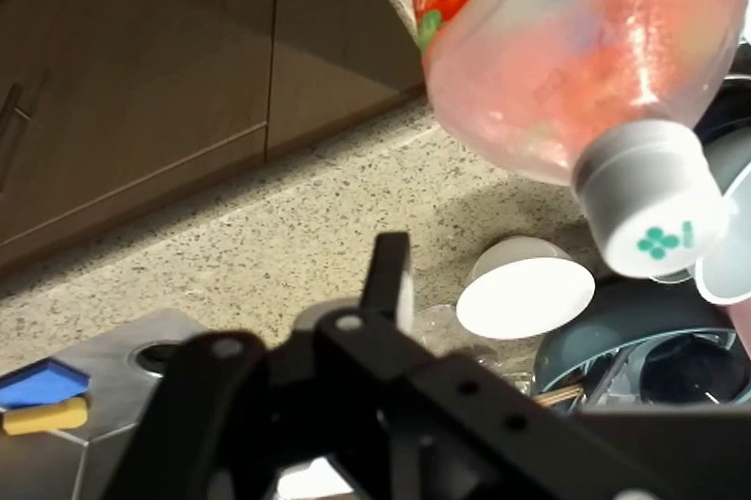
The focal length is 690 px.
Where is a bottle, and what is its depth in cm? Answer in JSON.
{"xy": [588, 32], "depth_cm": 16.7}
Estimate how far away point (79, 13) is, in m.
0.991
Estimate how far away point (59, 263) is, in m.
0.608
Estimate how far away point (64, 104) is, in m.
0.833
